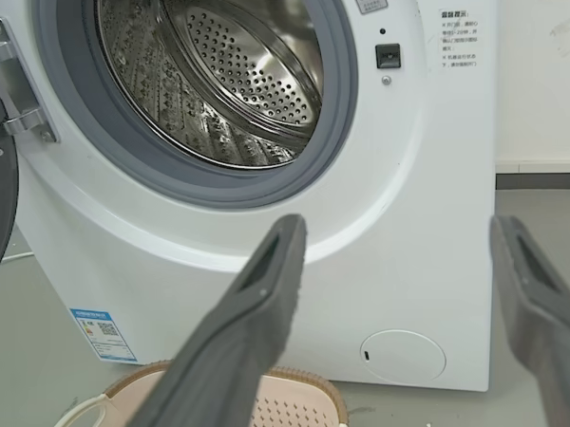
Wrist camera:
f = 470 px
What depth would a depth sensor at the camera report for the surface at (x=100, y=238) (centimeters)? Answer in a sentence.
I'd say 66.0 centimeters.

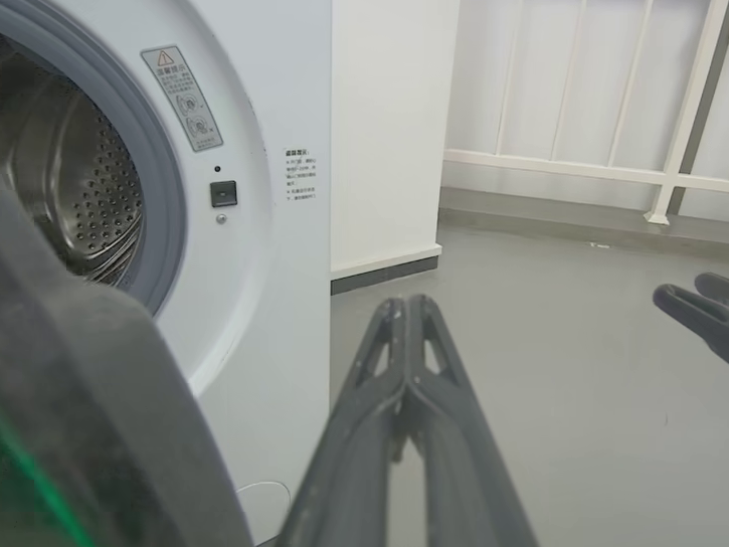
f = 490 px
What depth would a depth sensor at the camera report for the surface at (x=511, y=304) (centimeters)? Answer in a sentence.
I'd say 128.6 centimeters.

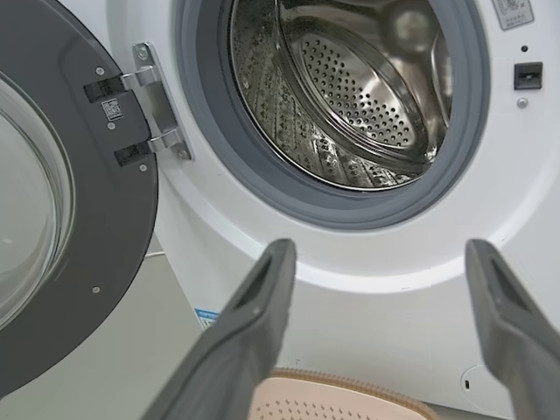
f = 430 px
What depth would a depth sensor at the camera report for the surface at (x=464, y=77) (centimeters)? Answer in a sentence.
I'd say 35.9 centimeters.

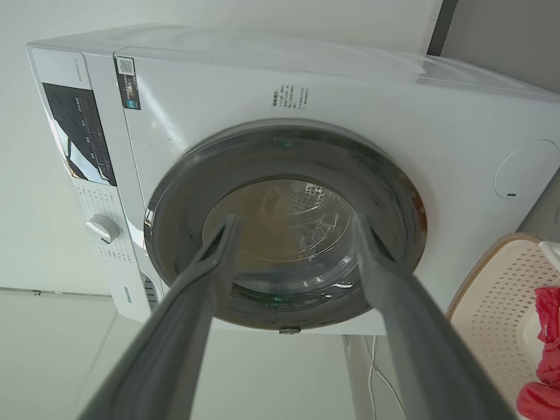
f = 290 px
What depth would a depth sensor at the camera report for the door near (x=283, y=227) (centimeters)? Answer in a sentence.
I'd say 59.6 centimeters.

